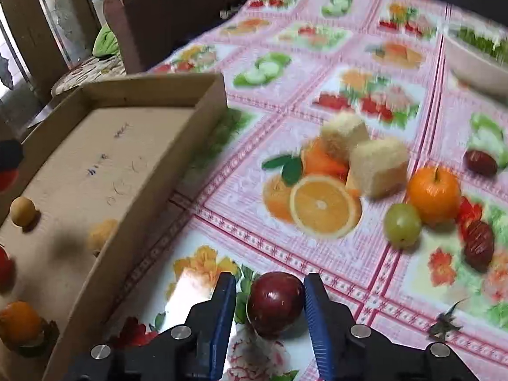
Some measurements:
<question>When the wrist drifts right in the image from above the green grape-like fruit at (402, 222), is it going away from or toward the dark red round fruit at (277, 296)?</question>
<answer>Away from</answer>
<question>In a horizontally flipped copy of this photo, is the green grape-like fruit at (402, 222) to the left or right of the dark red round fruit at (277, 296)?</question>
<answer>Left</answer>
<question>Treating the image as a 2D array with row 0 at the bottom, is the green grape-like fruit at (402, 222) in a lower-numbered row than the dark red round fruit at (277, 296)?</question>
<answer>No</answer>
